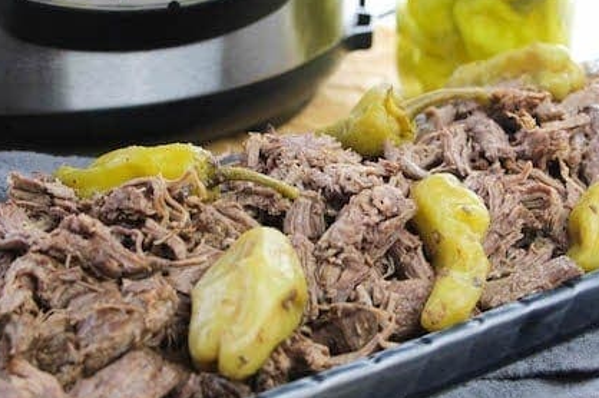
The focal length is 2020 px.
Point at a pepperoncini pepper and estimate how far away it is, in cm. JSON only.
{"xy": [161, 166], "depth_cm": 69.5}
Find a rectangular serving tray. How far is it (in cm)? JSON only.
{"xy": [344, 384], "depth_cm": 61.5}
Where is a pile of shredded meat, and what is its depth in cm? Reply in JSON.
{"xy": [351, 234], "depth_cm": 66.0}
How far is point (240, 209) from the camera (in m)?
0.675
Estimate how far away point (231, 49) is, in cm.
82.4
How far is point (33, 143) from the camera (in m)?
0.805
